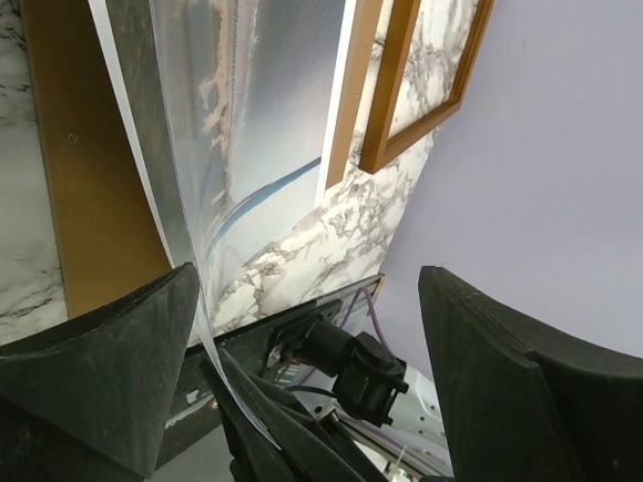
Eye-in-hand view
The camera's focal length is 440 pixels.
Query: Camera view: the plain brown backing board near (111,252) left or right of the gripper?
Result: Left
